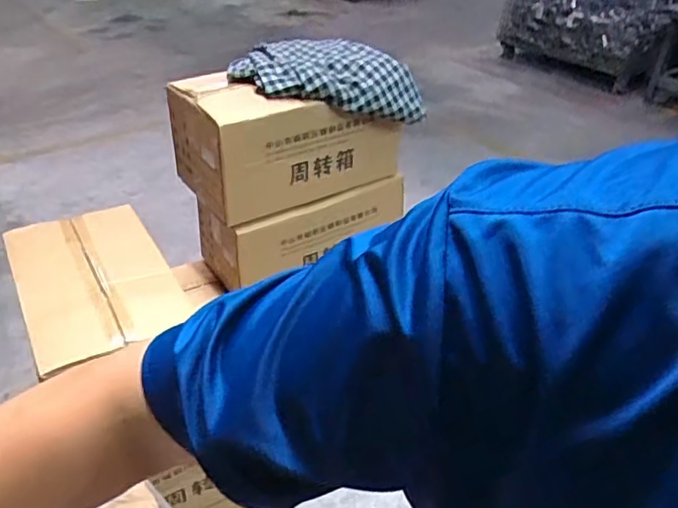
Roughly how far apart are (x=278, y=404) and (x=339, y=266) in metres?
0.068

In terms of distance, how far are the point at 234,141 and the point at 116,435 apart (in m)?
0.790

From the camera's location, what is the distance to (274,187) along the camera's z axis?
1.141 m

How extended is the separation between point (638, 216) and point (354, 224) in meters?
1.121

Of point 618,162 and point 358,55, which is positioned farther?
point 358,55

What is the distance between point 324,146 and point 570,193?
0.955m

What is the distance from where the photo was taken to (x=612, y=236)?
0.202 metres

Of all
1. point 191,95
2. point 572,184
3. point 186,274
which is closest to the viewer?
point 572,184

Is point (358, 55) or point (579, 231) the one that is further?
point (358, 55)

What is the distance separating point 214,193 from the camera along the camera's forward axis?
1.131 meters

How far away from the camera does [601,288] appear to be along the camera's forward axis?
0.196m

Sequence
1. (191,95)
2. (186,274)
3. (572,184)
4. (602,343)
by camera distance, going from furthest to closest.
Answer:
1. (186,274)
2. (191,95)
3. (572,184)
4. (602,343)

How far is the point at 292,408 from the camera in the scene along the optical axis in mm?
255

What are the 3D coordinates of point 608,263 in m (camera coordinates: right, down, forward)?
(0.088, 0.003, 0.197)

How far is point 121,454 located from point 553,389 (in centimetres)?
23.8

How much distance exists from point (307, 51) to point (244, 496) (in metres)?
0.999

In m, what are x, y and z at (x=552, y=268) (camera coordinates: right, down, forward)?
(0.073, 0.005, 0.204)

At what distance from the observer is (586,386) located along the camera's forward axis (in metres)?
0.196

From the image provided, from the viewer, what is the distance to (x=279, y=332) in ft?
0.876

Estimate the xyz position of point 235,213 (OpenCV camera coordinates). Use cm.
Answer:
(-19.9, -7.8, 111.7)

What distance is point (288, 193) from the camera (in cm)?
117.3

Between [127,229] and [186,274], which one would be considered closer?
[127,229]

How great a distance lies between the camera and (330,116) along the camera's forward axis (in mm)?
1104
